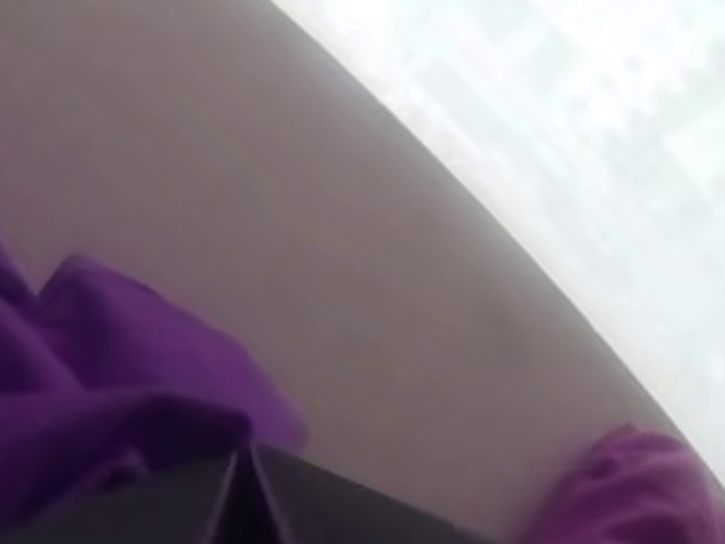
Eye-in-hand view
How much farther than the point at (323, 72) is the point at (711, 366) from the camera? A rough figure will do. 24 centimetres
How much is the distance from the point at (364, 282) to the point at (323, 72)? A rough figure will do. 10 centimetres
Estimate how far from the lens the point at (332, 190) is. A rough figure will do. 29 centimetres
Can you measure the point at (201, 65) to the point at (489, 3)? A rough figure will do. 27 centimetres
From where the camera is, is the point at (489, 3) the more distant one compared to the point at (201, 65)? yes
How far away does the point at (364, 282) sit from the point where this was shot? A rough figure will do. 28 centimetres
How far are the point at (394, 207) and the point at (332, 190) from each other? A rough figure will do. 3 centimetres
